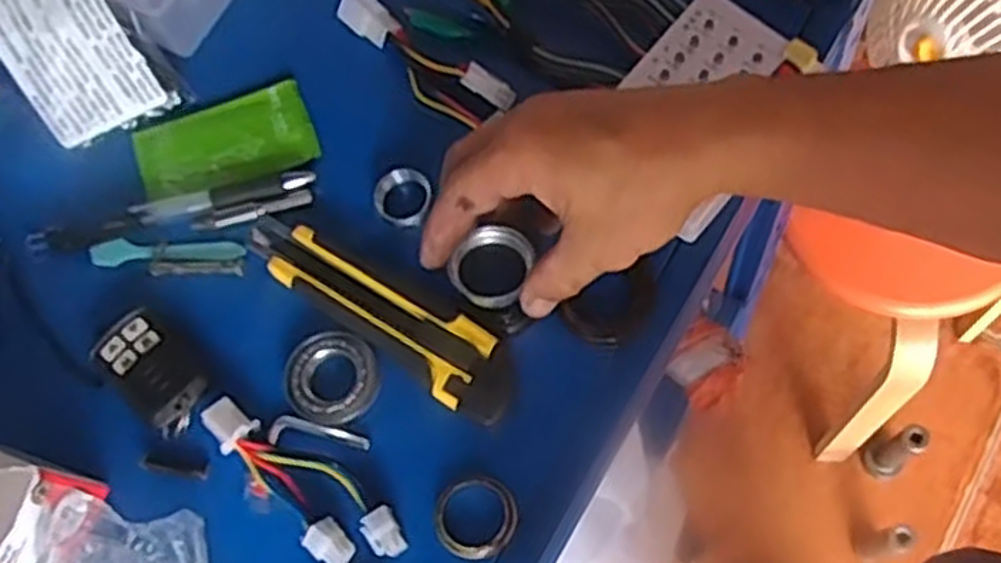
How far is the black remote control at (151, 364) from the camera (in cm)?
43.9
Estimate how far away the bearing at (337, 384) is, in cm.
43.8
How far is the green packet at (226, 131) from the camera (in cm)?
47.4
